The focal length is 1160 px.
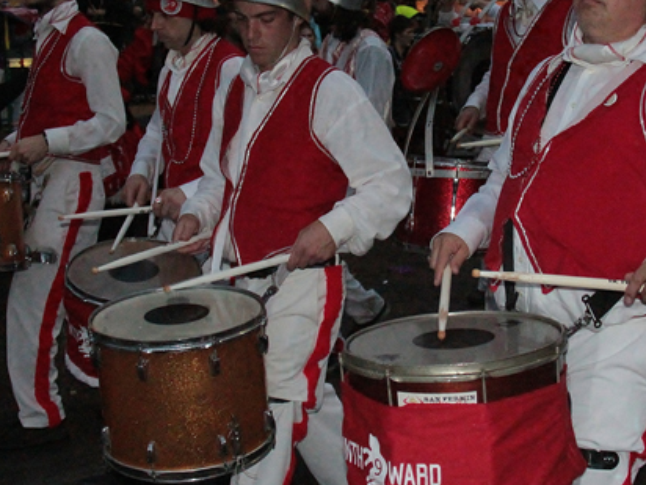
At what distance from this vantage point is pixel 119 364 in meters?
3.63

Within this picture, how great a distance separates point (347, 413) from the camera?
3.11m

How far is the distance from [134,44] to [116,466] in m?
5.70

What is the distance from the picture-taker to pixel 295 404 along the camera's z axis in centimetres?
415

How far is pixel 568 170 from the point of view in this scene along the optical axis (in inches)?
126

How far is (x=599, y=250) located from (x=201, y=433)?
4.41ft

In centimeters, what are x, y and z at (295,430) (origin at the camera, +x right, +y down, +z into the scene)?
(-10, 67, 417)

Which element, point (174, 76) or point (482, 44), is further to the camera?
point (482, 44)

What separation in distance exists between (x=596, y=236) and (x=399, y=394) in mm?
768

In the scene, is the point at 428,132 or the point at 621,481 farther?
the point at 428,132

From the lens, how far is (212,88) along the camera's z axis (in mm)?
5620

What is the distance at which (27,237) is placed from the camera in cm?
587

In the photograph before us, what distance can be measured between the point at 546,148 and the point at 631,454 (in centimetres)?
89

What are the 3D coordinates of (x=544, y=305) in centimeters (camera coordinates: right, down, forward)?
(65, 18, 337)

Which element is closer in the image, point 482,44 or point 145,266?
point 145,266

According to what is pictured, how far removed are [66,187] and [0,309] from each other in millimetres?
3059

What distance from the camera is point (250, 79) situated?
4.28 m

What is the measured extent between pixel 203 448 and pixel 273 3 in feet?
5.18

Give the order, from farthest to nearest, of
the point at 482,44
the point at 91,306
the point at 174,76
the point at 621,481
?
the point at 482,44, the point at 174,76, the point at 91,306, the point at 621,481

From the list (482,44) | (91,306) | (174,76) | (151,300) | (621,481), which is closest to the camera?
(621,481)

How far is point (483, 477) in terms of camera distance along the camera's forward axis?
2.76m

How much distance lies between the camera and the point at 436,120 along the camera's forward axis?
37.4ft

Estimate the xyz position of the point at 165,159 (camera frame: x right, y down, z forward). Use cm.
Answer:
(-80, -42, 594)
